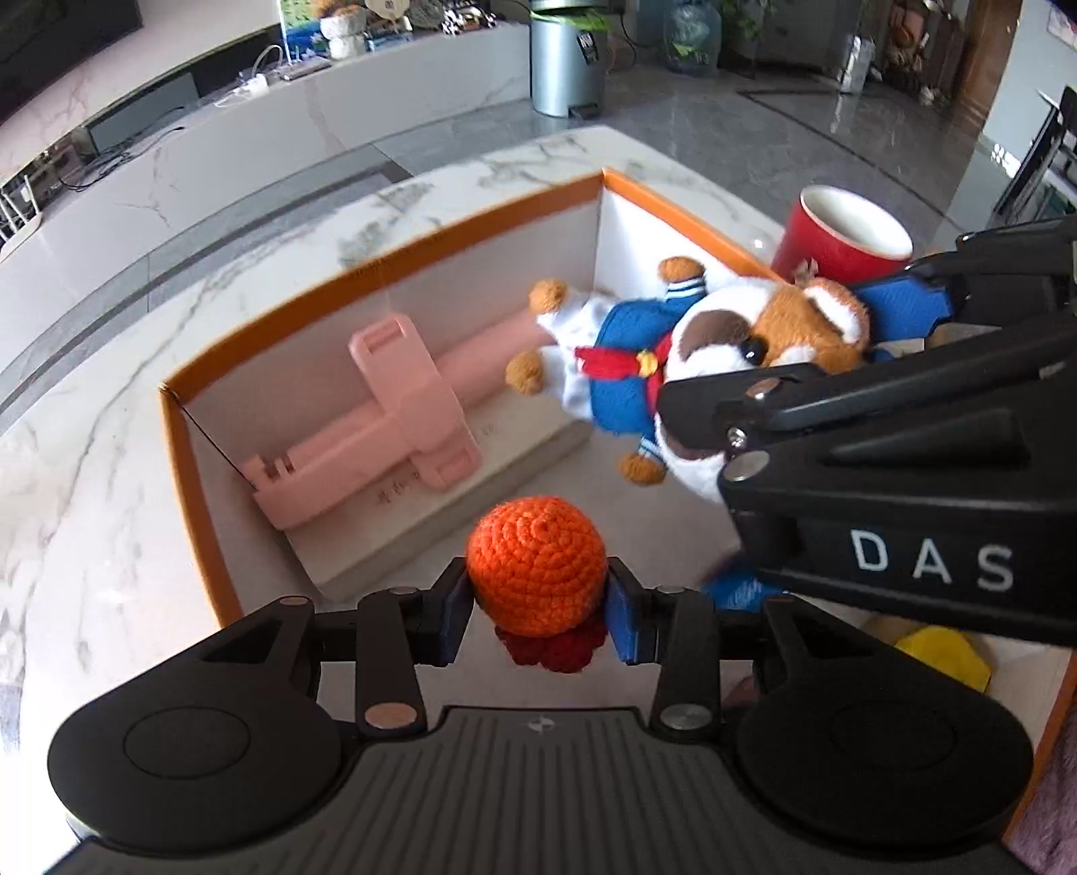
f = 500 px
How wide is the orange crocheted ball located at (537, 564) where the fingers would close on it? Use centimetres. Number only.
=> 3.7
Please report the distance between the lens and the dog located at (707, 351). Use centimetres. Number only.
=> 12.6
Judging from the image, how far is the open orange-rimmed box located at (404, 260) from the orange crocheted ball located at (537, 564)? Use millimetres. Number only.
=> 132
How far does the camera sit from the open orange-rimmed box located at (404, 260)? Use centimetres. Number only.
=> 18.6
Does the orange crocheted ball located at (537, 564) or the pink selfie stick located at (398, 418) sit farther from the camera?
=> pink selfie stick
